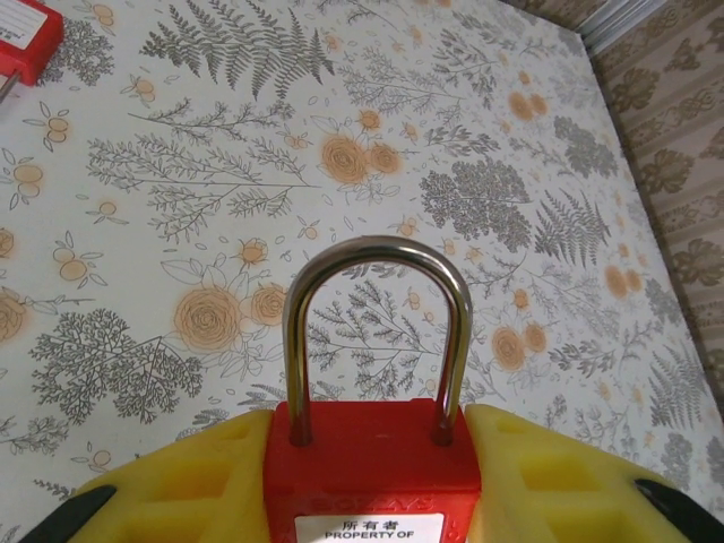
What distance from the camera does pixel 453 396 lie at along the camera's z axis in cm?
7.8

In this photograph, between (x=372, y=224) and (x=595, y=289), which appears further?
(x=595, y=289)

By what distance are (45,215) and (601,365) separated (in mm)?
494

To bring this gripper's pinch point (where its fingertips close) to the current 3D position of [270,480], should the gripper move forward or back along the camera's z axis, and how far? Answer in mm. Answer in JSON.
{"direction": "back", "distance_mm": 22}

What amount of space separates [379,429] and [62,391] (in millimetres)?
216

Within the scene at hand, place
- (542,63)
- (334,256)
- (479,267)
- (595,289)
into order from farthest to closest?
(542,63), (595,289), (479,267), (334,256)

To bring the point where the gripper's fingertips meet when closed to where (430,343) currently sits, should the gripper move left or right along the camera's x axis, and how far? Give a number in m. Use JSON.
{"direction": "right", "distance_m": 0.050}

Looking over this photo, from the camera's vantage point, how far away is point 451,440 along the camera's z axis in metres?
0.080

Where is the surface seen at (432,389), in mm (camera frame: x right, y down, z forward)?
(52, 91, 342)

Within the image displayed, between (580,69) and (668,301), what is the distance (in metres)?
0.357

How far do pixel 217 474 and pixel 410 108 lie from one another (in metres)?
0.411

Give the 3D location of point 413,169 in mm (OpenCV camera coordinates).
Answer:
(44, -95, 406)

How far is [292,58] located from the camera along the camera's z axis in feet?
1.223

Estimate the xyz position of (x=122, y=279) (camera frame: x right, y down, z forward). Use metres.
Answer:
(-0.142, 0.005, 0.255)

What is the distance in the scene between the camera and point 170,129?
298 mm

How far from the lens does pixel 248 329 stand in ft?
0.931

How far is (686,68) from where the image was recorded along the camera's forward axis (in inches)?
24.31

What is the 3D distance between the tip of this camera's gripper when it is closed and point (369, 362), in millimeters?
230

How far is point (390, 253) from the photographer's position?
0.064 metres

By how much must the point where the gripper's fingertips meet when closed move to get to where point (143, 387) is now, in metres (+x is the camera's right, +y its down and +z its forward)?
(-0.126, 0.030, 0.150)

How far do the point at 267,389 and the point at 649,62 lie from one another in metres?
0.732

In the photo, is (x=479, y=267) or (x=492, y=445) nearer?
(x=492, y=445)

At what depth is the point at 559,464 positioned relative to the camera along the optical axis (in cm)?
7.1

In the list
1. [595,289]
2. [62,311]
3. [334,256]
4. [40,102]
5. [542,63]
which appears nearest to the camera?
[334,256]

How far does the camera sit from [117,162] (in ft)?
0.898

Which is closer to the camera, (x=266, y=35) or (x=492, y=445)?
(x=492, y=445)

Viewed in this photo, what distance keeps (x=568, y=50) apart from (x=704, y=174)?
261 mm
